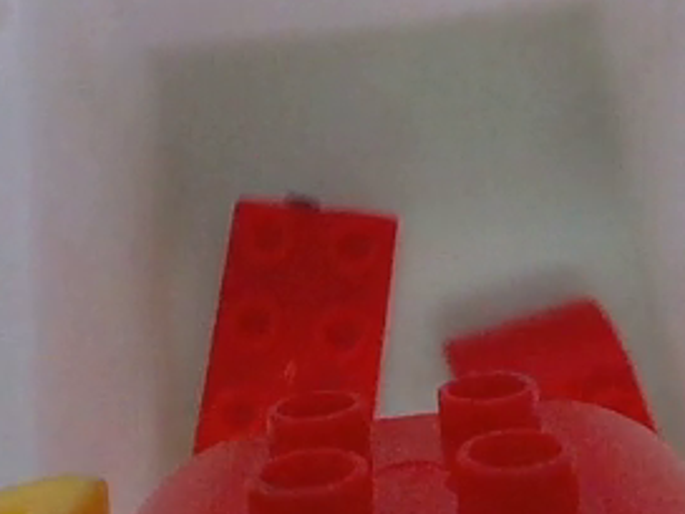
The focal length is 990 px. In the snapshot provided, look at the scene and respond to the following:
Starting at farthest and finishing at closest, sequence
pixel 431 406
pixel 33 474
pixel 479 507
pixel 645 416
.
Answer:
pixel 431 406 → pixel 645 416 → pixel 33 474 → pixel 479 507

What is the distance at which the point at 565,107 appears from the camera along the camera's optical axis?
0.691 feet

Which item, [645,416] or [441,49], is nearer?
[645,416]

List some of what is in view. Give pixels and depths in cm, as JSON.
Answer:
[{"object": "long red brick", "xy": [295, 311], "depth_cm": 18.5}, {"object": "smaller red brick", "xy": [552, 356], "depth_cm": 18.6}]

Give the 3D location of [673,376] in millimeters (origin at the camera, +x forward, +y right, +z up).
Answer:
(188, 64, -23)

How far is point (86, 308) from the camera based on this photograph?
15.4 centimetres

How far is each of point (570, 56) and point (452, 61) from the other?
26mm

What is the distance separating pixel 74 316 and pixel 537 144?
106 millimetres

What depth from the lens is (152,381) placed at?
187 millimetres

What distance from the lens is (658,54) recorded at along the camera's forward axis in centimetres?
17.3

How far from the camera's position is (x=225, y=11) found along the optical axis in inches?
7.91

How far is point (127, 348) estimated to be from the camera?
173 millimetres

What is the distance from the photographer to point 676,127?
169 millimetres

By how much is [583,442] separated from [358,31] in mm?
141

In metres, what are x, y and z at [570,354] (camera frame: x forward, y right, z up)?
(0.185, 0.043, -0.018)

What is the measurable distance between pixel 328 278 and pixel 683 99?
0.234ft

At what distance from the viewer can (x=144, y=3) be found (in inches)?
7.59

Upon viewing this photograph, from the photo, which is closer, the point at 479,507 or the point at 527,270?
the point at 479,507
